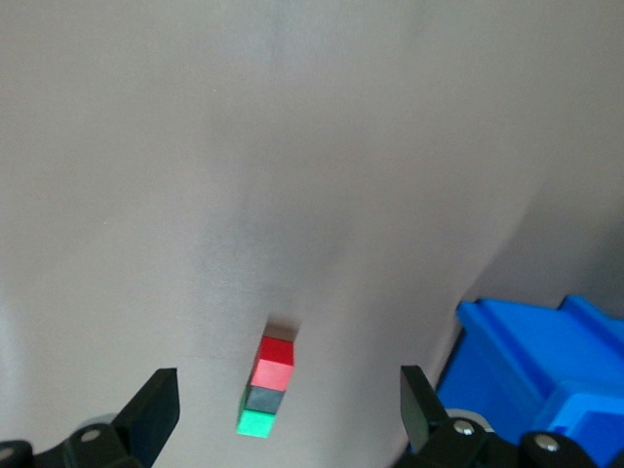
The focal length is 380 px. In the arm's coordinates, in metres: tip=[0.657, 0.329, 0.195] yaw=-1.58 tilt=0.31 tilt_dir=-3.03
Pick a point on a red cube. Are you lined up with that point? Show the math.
Red cube: pixel (275, 362)
Going straight down, the gripper lands at: (291, 212)
Offset right in the image ≈ -0.019 m
Offset up in the image ≈ -0.141 m
Image right, in the arm's axes = (cos(yaw), sin(yaw)) = (cos(-1.58), sin(-1.58)) = (-0.009, -1.000)
Image up, in the arm's axes = (-sin(yaw), cos(yaw)) = (1.000, -0.009)
Move = offset right × image right + offset up × image up = -0.019 × (-0.009, -1.000) + (-0.141) × (1.000, -0.009) = (-0.141, 0.020) m
New position = tip + move = (0.657, 0.329) + (-0.141, 0.020) = (0.516, 0.349) m
Length of the move = √((-0.141)² + 0.020²) = 0.142 m
Lined up (within 0.02 m)? 0.142 ≥ 0.02, so no
